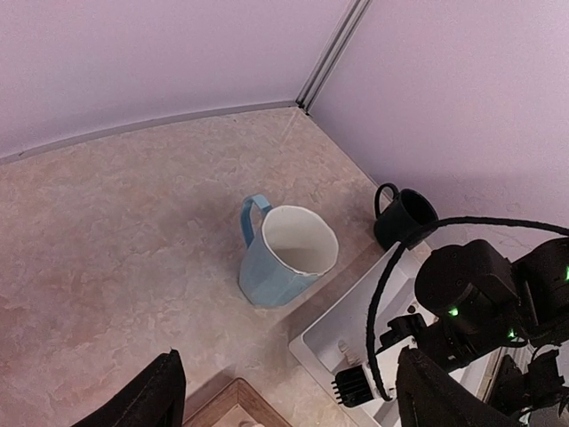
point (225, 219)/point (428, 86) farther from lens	point (428, 86)
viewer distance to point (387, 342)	29.2 cm
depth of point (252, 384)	30.0 cm
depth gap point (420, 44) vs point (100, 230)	20.9 cm
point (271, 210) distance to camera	31.2 cm
